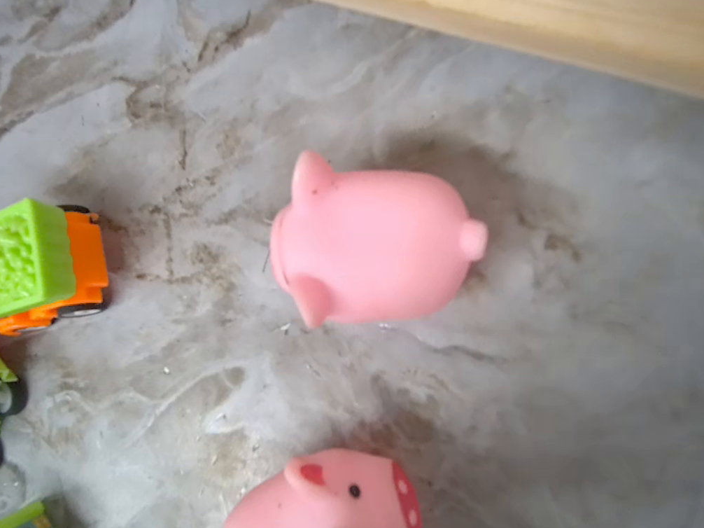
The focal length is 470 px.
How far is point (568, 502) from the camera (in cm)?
10.4
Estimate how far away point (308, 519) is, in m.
0.098
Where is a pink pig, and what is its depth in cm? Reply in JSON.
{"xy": [378, 239], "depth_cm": 9.2}
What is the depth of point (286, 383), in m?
0.127
